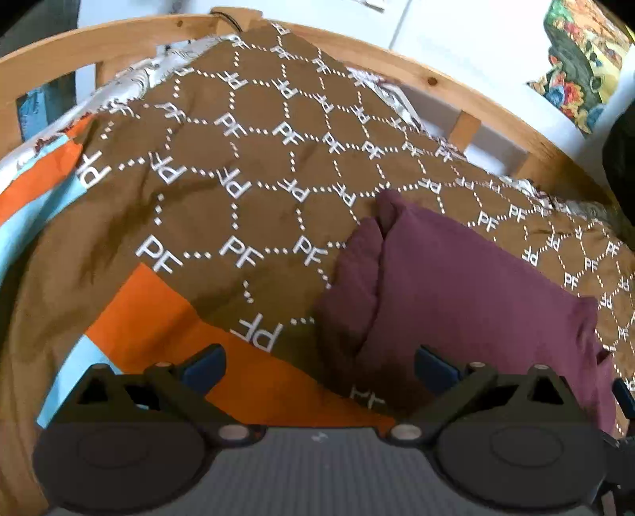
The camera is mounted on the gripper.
Query: At what distance from the camera does point (208, 341) appear? A rough figure will do.
Result: 0.19 metres
Query: Camera-to-point (207, 229) range? A rough figure will do.
Result: 0.22 metres
Query: Point (374, 400) or point (217, 90), farther from camera?
Result: point (217, 90)
Query: distance camera point (118, 68)
A rough figure will do.
Result: 0.25 metres
